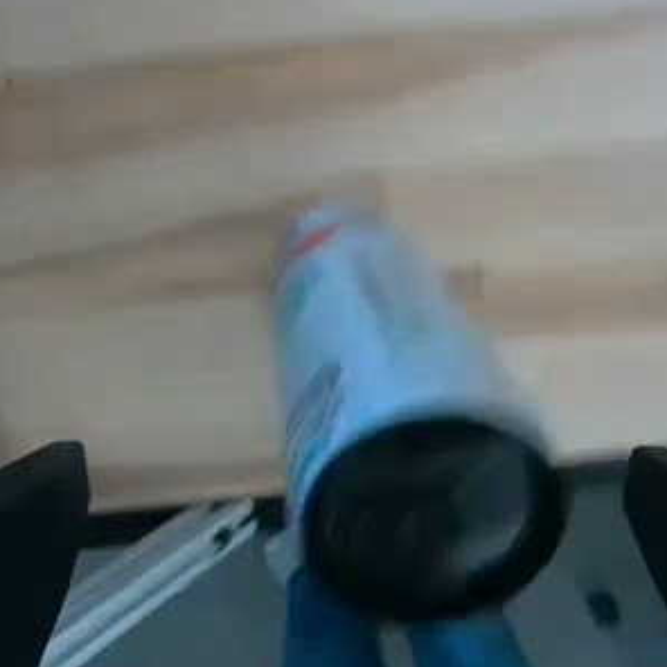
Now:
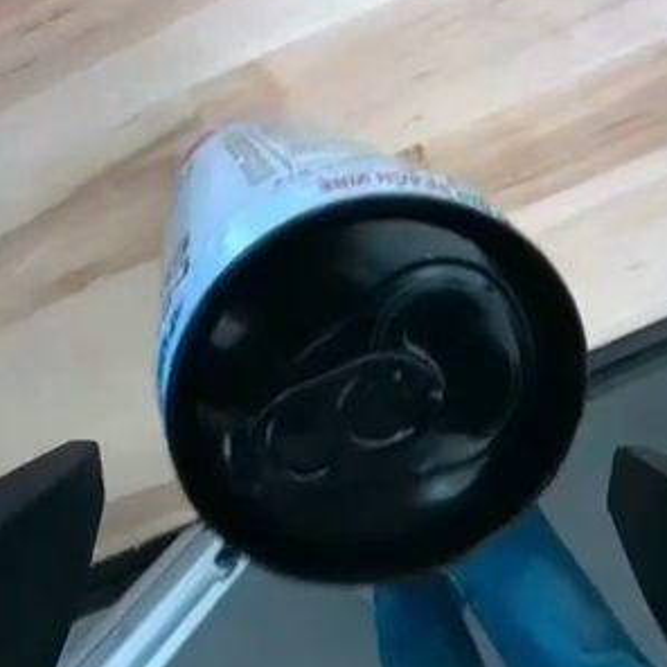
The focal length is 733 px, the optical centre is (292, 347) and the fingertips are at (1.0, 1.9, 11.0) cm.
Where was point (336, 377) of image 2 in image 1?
[407, 507]
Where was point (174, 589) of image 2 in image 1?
[176, 553]
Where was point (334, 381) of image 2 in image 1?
[405, 509]
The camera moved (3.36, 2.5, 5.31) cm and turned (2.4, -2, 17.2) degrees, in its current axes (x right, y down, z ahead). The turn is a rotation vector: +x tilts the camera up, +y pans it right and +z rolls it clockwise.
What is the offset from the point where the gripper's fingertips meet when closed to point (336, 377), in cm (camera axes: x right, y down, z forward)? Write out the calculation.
Same point in image 1: (407, 507)
Lens distortion: small
Corrected for the turn = (407, 507) rotated by (-2.4, 2, -17.2) degrees = (482, 494)
Shift in x = 482 - 336 = 146 px
Pixels from centre = 482 - 292 = 190 px
Depth = (focal length * move right - pixels from centre * move ahead) / shift = (733 * 3.36 - 190 * 5.31) / 146 = (2462.88 - 1008.9) / 146 = 1453.98 / 146 = 10.0 cm
Right of the camera = (x - centre x) * depth / focal length = (336 - 292) * 10.0 / 733 = 0.6 cm
Down from the camera = (y - centre y) * depth / focal length = (377 - 347) * 10.0 / 733 = 0.4 cm
From the fingertips = (right, down, depth) - fingertips = (0.6, 0.4, 10.0) - (1.0, 1.9, 11.0) = (-0.4, -1.5, -1.0) cm
Between the fingers? maybe
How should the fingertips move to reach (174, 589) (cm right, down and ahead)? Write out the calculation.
Same point in image 1: (176, 553)
Lens distortion: small
Corrected for the turn = (176, 553) rotated by (-2.4, 2, -17.2) degrees = (272, 607)
Shift in x = 272 - 174 = 98 px
Pixels from centre = 272 - 292 = -20 px
Depth = (focal length * move right - pixels from centre * move ahead) / shift = (733 * 3.36 - (-20) * 5.31) / 98 = (2462.88 - (-106.2)) / 98 = 2569.08 / 98 = 26.2 cm
Right of the camera = (x - centre x) * depth / focal length = (174 - 292) * 26.2 / 733 = -4.2 cm
Down from the camera = (y - centre y) * depth / focal length = (589 - 347) * 26.2 / 733 = 8.6 cm
From the fingertips = (right, down, depth) - fingertips = (-4.2, 8.6, 26.2) - (1.0, 1.9, 11.0) = (-5.2, 6.7, 15.2) cm
Between the fingers? no
